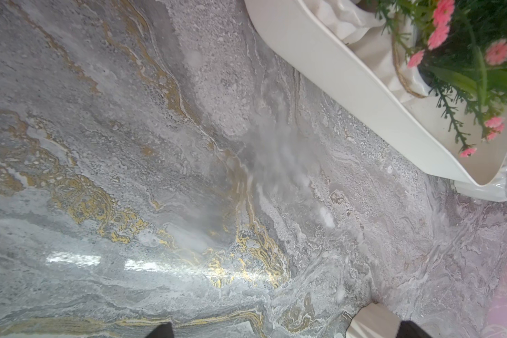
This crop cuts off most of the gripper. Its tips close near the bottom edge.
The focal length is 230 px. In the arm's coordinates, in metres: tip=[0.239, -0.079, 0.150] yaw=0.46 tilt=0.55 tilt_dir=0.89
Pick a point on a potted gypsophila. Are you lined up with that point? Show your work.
Potted gypsophila: at (495, 52)
Going straight down, the gripper lands at: (212, 226)
Gap right in the image ≈ 0.133 m
Gap up in the image ≈ 0.115 m
Image right, in the arm's axes = (cos(yaw), sin(yaw)) = (cos(0.46), sin(0.46)) = (0.896, 0.444)
Image up, in the arm's axes = (-sin(yaw), cos(yaw)) = (-0.444, 0.896)
Move = gap right × image right + gap up × image up = 0.133 × (0.896, 0.444) + 0.115 × (-0.444, 0.896) = (0.068, 0.162) m
New position = tip + move = (0.239, -0.079) + (0.068, 0.162) = (0.307, 0.083) m
Length of the move = √(0.068² + 0.162²) = 0.176 m
Lined up (within 0.02 m)? 0.176 ≥ 0.02, so no
